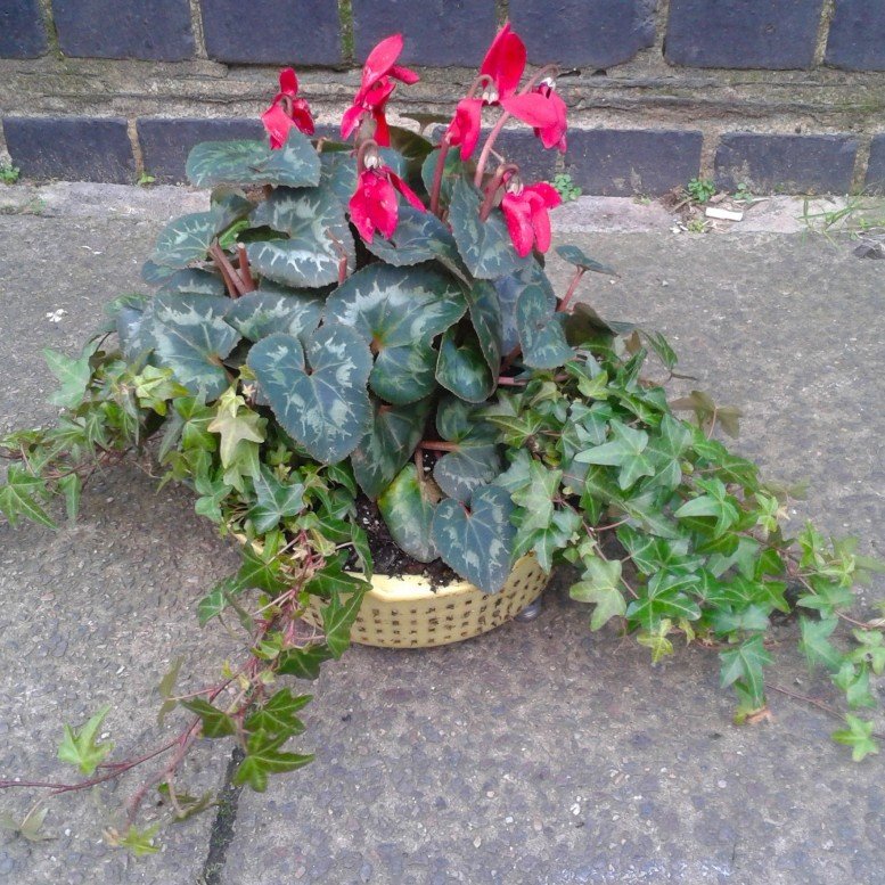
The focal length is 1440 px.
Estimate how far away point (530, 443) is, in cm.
132.9
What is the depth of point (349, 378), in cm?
121.9
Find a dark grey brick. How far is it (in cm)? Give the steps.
Location: (786, 163)
Endpoints: (715, 161), (853, 164)
Size in pixels = √((853 − 715)² + (164 − 161)²) = 138 px
Actual size ≈ 20.0 cm
Distance = focal length × actual size ÷ size in pixels = 1440 × 20.0 ÷ 138 = 208.7 cm
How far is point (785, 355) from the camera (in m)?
1.78
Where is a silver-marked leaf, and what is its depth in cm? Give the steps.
Location: (319, 390)
Endpoints: (289, 335), (350, 452)
Size in pixels = √((350 − 289)² + (452 − 335)²) = 132 px
Actual size ≈ 11.1 cm
Distance = focal length × actual size ÷ size in pixels = 1440 × 11.1 ÷ 132 = 121.1 cm
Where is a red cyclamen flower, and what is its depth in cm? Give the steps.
Location: (377, 89)
Endpoints: (346, 138), (398, 34)
Size in pixels = √((398 − 346)² + (138 − 34)²) = 116 px
Actual size ≈ 9.7 cm
Distance = focal length × actual size ÷ size in pixels = 1440 × 9.7 ÷ 116 = 120.4 cm
